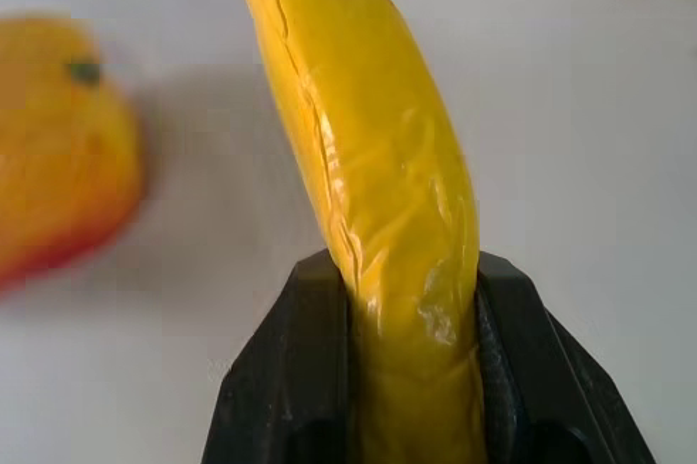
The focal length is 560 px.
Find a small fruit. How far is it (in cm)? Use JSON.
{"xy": [17, 159], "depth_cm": 11.4}
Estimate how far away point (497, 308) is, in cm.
7.0
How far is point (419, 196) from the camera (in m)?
0.073
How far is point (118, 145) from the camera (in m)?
0.131
